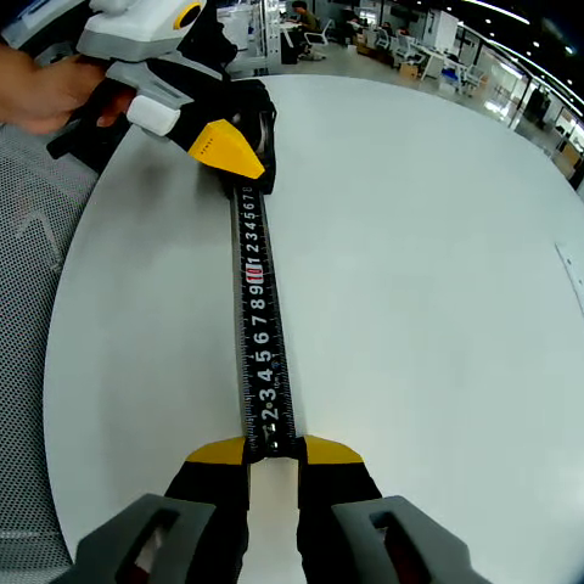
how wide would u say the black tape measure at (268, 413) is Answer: Looks like 22 millimetres.
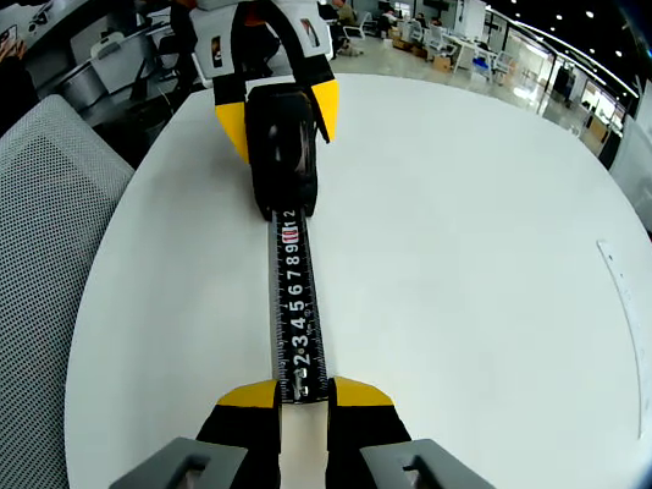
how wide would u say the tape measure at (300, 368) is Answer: Looks like 23 millimetres.
